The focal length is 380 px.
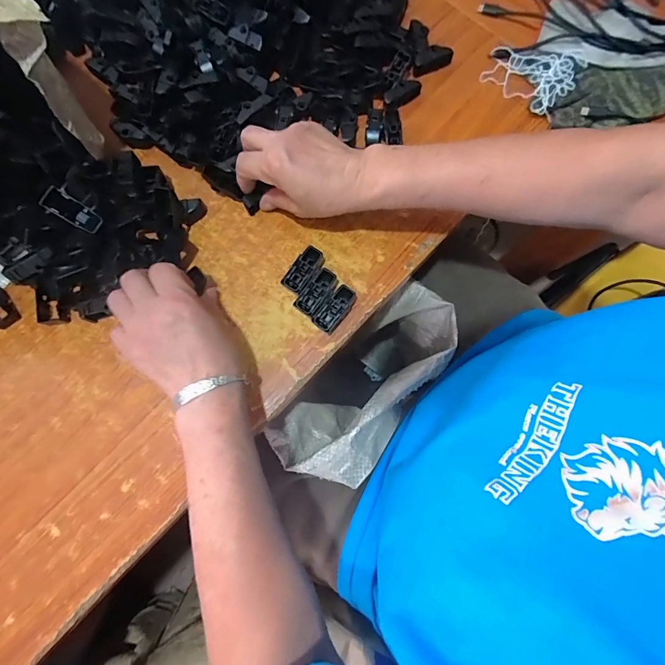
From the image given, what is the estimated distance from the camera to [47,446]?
1.204 ft

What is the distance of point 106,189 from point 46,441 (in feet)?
0.838

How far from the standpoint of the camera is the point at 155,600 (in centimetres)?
81.9

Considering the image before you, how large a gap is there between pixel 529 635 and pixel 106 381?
0.387 metres

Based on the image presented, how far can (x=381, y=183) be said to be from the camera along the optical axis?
326 mm

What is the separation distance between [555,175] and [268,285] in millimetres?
270

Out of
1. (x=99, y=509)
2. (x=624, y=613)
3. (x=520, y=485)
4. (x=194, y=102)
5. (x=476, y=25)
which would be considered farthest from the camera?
(x=476, y=25)

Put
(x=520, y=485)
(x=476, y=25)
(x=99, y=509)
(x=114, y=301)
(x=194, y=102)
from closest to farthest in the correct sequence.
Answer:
(x=520, y=485), (x=114, y=301), (x=99, y=509), (x=194, y=102), (x=476, y=25)

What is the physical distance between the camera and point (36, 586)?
0.344 m

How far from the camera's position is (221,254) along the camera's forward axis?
0.403 m

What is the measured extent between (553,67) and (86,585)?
71.1 centimetres

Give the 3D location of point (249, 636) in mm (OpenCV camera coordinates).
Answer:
(-51, 188, 235)

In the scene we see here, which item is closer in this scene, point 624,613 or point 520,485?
point 624,613

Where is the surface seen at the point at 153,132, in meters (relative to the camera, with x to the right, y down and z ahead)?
(-0.194, -0.217, 0.410)

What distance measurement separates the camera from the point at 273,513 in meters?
0.281

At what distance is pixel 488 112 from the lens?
432mm

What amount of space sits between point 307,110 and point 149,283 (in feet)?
0.845

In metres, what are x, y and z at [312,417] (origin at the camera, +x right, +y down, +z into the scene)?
(-0.025, 0.104, 0.464)

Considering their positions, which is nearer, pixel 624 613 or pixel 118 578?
pixel 624 613

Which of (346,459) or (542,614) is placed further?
(346,459)

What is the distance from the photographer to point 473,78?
441 millimetres

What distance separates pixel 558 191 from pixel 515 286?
0.725ft

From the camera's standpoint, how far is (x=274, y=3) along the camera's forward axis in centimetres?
39.6
